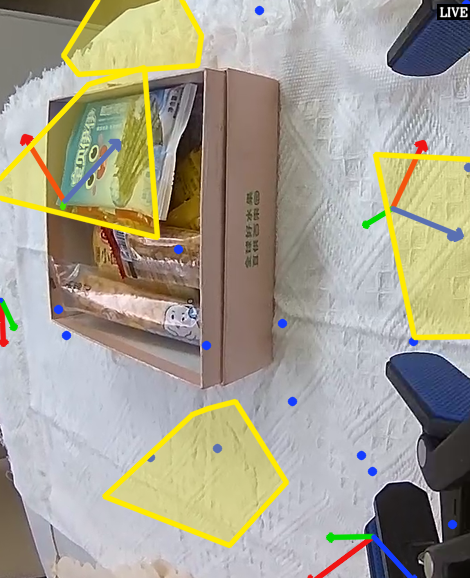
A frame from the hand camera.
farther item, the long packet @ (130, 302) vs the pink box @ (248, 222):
the long packet
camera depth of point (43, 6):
1.896 m
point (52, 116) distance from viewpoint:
0.407 m
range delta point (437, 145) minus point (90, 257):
-0.189 m
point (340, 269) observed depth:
0.320 m
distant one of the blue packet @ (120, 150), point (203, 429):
point (203, 429)
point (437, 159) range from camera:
0.264 m
